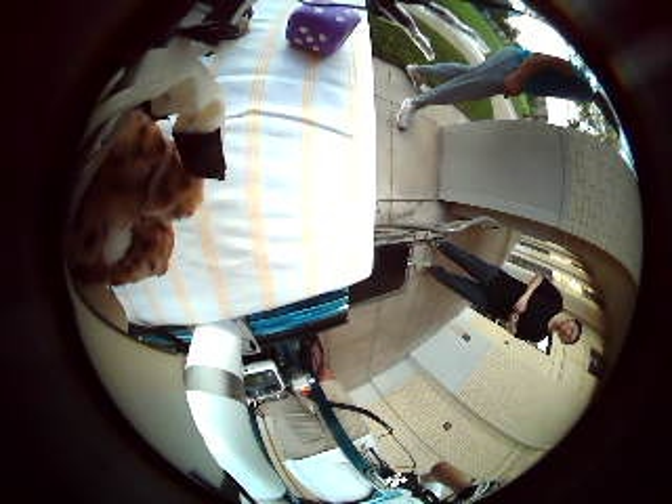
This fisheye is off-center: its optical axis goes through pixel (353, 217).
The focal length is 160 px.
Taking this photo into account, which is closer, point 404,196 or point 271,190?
point 271,190

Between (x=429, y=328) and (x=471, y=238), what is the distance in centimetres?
176.1

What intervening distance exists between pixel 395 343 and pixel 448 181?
2215mm

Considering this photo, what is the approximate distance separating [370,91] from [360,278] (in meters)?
0.30

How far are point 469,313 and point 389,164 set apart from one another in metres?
4.17

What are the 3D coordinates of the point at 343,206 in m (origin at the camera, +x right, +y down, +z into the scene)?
(-0.010, -0.034, 0.218)

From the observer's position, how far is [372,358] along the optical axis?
1802mm

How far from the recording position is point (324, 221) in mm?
210

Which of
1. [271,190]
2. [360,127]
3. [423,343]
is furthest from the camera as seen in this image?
[423,343]

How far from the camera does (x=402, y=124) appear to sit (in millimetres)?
1066

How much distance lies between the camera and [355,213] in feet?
0.75

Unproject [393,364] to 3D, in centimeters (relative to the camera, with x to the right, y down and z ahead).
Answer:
(78.1, 236.9, 224.6)

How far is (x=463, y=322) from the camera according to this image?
9.404ft

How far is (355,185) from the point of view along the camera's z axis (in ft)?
0.72

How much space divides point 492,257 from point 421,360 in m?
3.07

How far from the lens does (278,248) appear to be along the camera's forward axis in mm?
189

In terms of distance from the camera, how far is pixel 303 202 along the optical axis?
0.19m

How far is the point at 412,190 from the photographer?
1310 mm

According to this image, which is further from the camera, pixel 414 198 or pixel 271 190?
pixel 414 198

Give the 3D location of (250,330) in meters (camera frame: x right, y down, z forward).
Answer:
(-0.202, 0.201, 0.254)

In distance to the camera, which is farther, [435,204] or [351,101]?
[435,204]

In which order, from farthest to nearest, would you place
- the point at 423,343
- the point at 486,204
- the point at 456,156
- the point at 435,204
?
the point at 423,343 → the point at 435,204 → the point at 456,156 → the point at 486,204

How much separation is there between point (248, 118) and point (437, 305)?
2.92m
